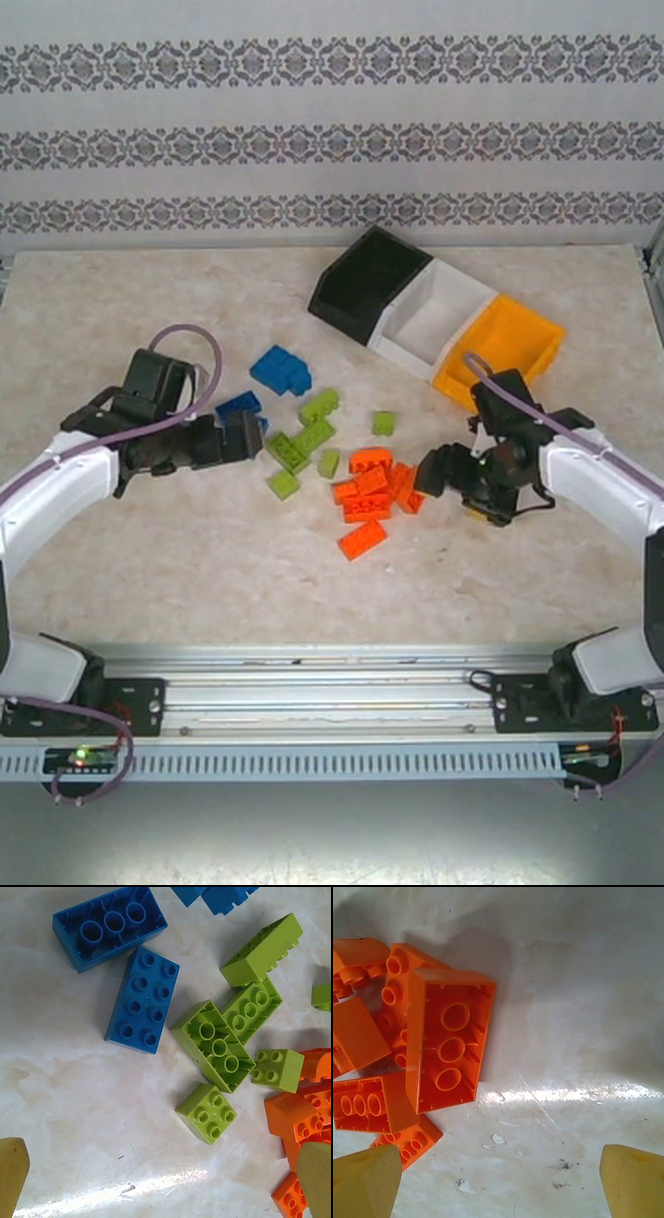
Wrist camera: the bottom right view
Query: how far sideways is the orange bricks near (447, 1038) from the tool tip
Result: left by 2.3 cm
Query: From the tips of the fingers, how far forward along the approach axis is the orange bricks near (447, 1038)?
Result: around 4.0 cm
